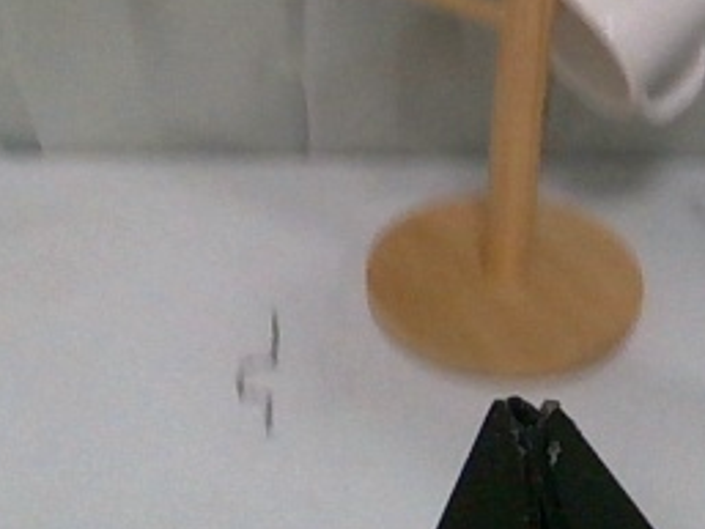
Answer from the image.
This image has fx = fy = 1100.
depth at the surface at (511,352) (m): 0.462
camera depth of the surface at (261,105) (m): 0.568
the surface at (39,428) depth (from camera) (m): 0.448
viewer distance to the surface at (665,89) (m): 0.468
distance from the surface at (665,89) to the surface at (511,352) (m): 0.133
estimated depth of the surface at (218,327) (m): 0.497
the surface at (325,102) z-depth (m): 0.561
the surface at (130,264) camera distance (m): 0.535
